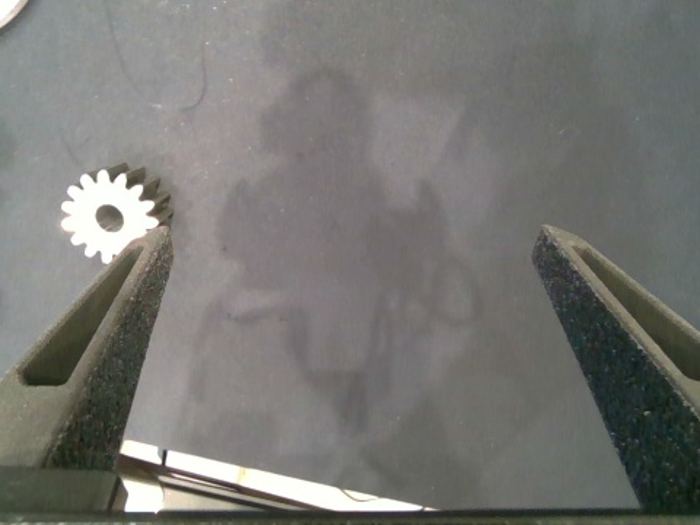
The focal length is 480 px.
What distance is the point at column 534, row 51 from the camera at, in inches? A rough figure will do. Approx. 10 inches
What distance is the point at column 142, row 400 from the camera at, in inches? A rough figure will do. Approx. 12 inches
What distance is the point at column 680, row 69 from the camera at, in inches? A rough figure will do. Approx. 10 inches
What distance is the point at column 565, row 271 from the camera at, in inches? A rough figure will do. Approx. 4 inches
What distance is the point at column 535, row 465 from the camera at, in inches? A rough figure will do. Approx. 14 inches
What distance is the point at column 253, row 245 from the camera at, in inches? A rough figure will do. Approx. 11 inches
